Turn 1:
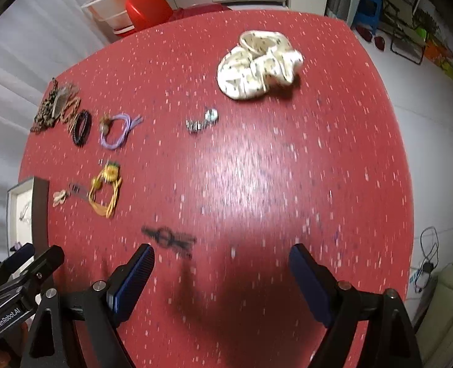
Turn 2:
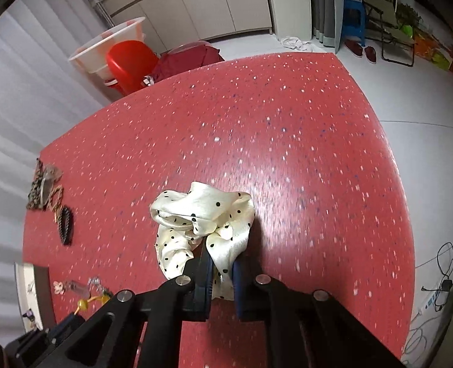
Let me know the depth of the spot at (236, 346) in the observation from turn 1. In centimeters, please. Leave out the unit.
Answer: 14.1
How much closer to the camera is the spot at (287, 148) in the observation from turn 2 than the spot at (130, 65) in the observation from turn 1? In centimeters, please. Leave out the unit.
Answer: 6.1
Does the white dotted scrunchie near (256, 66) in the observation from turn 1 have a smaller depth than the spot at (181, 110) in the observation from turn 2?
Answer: yes
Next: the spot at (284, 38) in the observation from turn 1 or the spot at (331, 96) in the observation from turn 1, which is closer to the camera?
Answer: spot at (284, 38) in the observation from turn 1
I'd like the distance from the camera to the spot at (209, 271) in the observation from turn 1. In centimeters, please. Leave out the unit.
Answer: 16.2
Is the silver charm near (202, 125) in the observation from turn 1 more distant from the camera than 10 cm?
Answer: yes
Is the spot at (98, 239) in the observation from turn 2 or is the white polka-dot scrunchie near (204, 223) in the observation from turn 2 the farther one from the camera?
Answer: spot at (98, 239) in the observation from turn 2
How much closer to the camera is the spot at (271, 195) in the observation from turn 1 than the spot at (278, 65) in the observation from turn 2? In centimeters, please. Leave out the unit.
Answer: 6.1
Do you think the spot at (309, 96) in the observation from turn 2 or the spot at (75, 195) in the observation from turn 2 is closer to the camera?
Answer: spot at (309, 96) in the observation from turn 2
